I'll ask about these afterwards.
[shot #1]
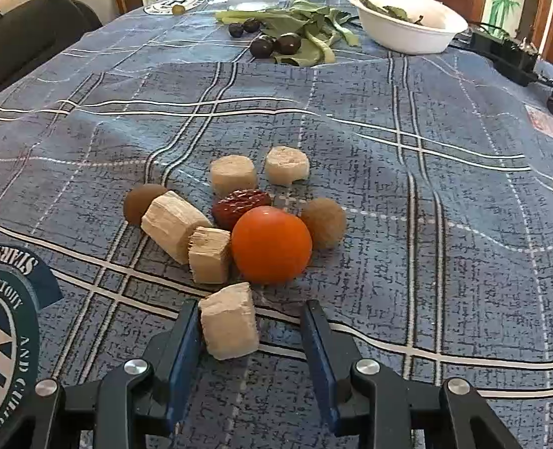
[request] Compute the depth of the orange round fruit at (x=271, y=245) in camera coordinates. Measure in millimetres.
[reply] 121
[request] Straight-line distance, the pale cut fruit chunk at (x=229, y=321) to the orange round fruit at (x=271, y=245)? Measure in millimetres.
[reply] 34
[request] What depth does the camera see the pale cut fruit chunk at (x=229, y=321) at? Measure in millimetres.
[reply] 105
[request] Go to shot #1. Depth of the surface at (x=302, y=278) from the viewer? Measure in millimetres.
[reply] 137
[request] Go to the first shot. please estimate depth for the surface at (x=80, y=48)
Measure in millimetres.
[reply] 360
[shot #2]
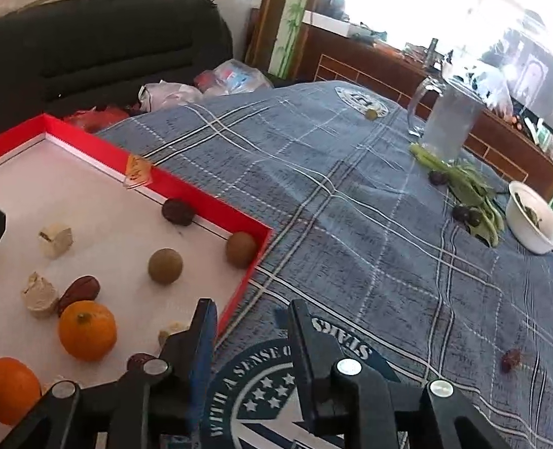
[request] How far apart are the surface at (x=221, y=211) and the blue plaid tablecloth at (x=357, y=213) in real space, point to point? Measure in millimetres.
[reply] 147
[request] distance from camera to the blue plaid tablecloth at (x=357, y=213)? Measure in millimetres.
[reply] 310
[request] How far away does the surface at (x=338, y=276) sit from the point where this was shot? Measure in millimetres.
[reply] 246
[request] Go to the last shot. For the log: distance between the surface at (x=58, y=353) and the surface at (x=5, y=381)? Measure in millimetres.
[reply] 43
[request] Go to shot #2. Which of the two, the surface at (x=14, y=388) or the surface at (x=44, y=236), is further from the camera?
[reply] surface at (x=44, y=236)
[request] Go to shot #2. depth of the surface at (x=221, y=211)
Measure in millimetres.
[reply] 227
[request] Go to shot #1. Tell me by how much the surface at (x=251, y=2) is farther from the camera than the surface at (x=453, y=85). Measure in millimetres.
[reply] 95
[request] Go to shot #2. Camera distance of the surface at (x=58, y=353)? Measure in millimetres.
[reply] 130
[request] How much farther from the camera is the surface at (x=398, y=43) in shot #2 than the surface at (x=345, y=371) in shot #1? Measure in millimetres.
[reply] 1041
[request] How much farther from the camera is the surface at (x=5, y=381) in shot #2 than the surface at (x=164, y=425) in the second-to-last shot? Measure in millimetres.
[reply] 26
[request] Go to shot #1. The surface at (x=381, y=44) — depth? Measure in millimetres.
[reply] 306
